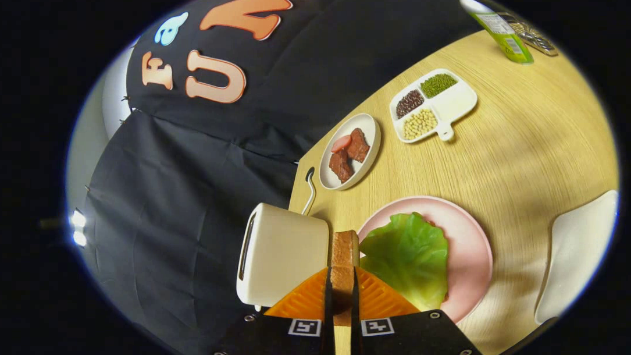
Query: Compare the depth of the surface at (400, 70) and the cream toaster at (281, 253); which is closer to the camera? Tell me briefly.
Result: The cream toaster at (281, 253) is nearer.
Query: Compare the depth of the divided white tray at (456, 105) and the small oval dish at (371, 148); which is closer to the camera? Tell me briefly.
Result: The divided white tray is nearer.
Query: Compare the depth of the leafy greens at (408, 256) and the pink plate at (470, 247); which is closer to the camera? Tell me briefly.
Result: The pink plate is nearer.
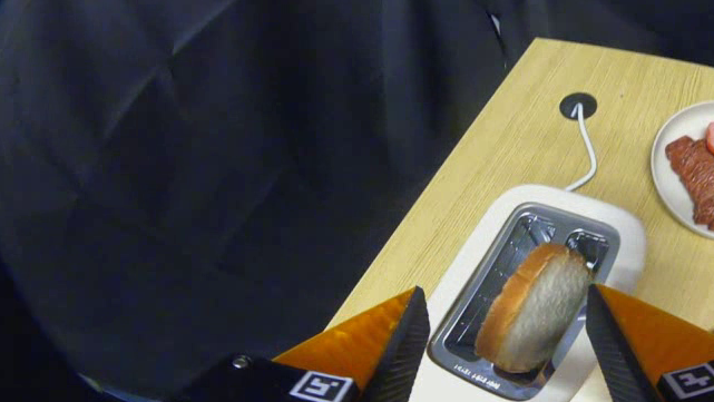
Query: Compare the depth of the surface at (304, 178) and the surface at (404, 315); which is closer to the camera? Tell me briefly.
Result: The surface at (404, 315) is nearer.
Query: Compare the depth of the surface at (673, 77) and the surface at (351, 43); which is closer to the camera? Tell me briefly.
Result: The surface at (673, 77) is nearer.
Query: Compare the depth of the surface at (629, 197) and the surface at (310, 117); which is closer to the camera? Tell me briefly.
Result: The surface at (629, 197) is nearer.
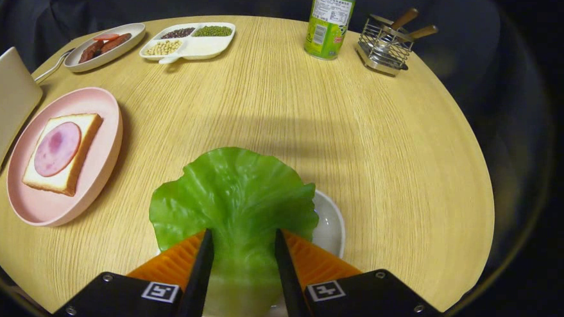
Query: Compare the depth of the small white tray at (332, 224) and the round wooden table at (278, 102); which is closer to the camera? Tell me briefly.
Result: The small white tray is nearer.
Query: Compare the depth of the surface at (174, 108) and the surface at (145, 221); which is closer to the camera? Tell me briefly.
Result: The surface at (145, 221) is nearer.
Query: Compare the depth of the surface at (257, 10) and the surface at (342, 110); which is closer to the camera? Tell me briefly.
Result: The surface at (342, 110) is nearer.
